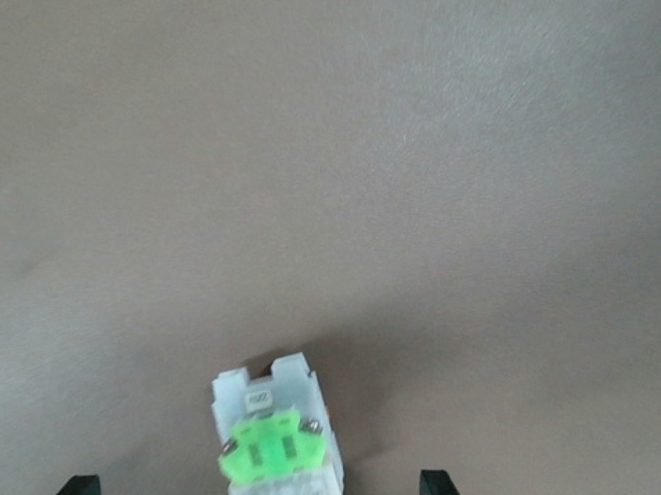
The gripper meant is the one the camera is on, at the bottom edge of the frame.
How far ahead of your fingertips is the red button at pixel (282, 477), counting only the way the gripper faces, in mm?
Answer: 14 mm.
